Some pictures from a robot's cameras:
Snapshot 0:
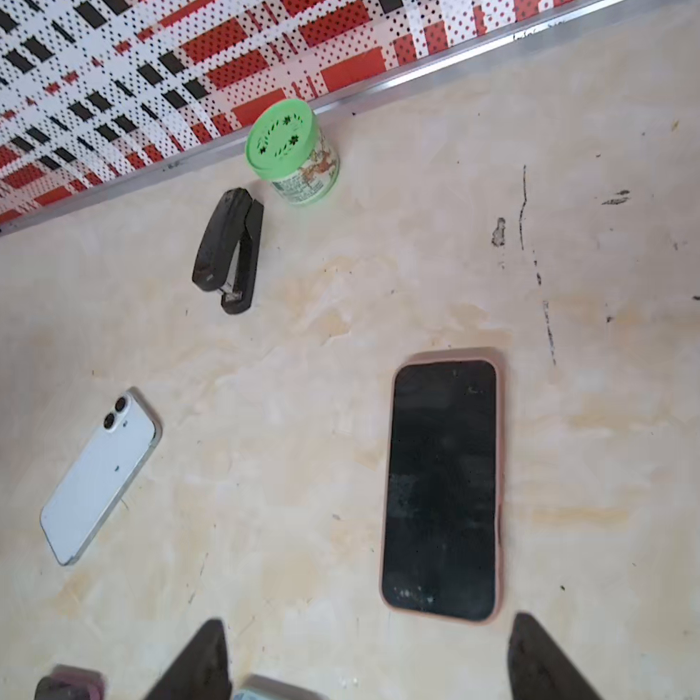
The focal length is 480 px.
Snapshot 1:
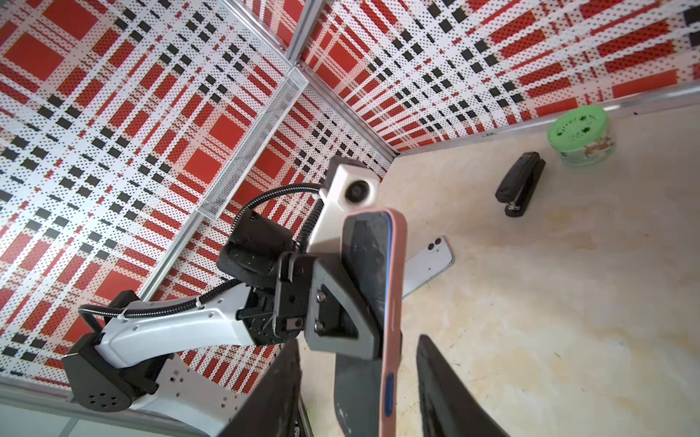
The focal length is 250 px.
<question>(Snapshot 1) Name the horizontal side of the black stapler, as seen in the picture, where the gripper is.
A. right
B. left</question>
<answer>B</answer>
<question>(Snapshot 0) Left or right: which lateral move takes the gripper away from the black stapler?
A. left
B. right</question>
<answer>B</answer>
